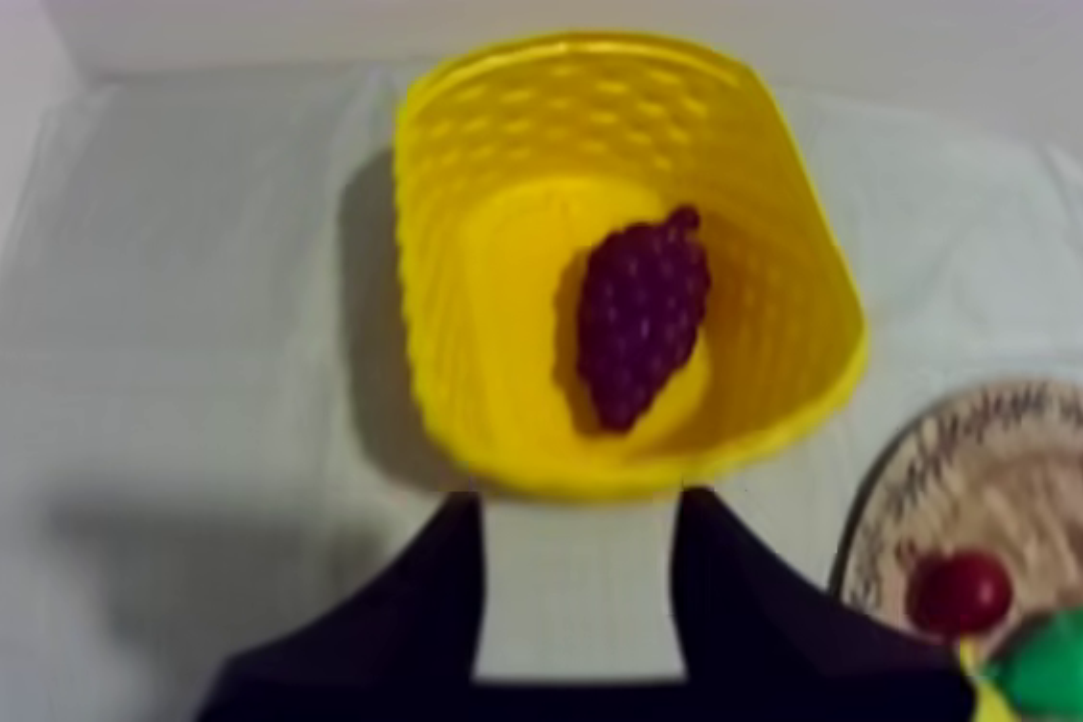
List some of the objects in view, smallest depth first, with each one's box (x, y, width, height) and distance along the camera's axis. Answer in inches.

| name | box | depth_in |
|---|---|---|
| red toy fruit | [908, 549, 106, 90] | 12.9 |
| purple toy grapes | [578, 205, 132, 227] | 14.6 |
| yellow plastic basket | [396, 33, 470, 466] | 16.6 |

